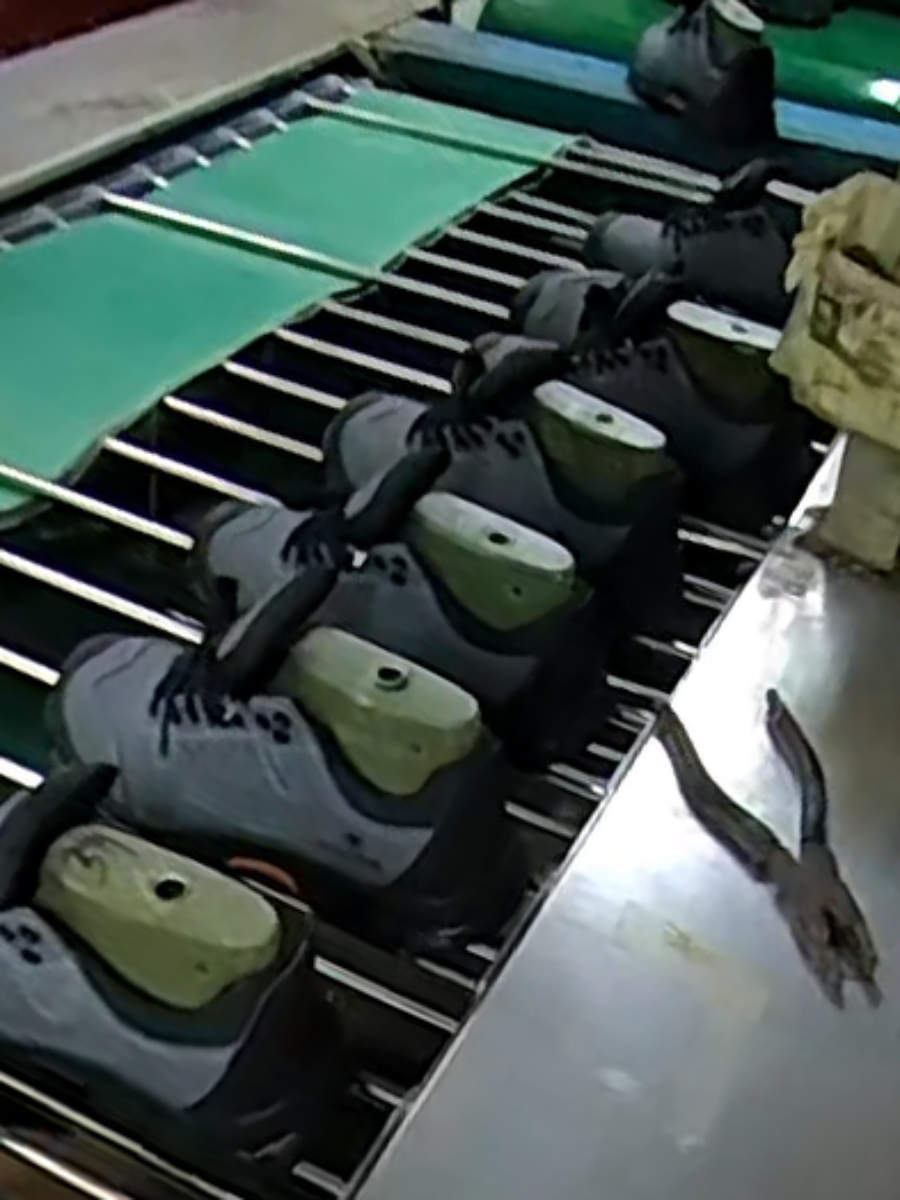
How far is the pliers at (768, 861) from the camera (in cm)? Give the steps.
Opposite edges: (661, 708), (877, 1006)
Actual size across the line of sight ≈ 18.7 cm
Apparent size = sqrt((877 - 661)^2 + (1006 - 708)^2) = 368 px
Focal length ≈ 1370 px
Distance from the camera = focal length * actual size / apparent size = 1370 * 18.7 / 368 = 69.6 cm
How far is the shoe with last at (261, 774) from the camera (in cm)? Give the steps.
Opposite edges: (55, 738), (525, 854)
Actual size across the line of sight ≈ 24.0 cm
Apparent size = sqrt((525 - 55)^2 + (854 - 738)^2) = 484 px
Distance from the camera = focal length * actual size / apparent size = 1370 * 24.0 / 484 = 67.9 cm
